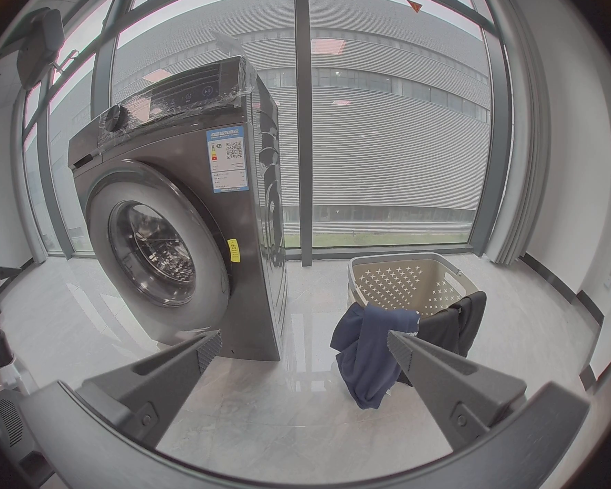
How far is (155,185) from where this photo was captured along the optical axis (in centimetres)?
25.4

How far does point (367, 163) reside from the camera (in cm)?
101.1

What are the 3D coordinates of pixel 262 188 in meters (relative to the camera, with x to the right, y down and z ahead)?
(-0.088, -0.116, 0.357)

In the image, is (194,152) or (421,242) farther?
(421,242)

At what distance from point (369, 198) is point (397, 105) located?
617 mm

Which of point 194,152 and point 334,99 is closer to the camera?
point 194,152

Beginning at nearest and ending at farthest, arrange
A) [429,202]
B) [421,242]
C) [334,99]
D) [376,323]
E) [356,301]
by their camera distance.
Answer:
[376,323] < [356,301] < [334,99] < [429,202] < [421,242]

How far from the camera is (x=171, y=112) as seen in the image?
0.700 feet

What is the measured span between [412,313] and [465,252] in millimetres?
1462

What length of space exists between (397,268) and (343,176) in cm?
68.1

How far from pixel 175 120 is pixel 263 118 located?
0.186 m

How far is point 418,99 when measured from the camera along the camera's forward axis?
2.652 ft

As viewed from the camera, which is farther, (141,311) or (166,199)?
(141,311)

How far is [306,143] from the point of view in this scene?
31.95 inches

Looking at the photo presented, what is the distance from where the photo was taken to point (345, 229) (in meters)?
1.211

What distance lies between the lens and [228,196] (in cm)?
30.0

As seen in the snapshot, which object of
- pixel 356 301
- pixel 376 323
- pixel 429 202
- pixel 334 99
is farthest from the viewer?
pixel 429 202

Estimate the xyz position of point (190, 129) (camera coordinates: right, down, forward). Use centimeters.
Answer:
(-19.4, -19.5, 23.9)

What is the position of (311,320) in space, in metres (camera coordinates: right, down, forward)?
(0.026, 0.338, 0.765)

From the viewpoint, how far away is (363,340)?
0.361 metres

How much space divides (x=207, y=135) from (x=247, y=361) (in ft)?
2.312

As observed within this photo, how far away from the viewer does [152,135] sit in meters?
0.232

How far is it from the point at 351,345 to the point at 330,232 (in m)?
0.880
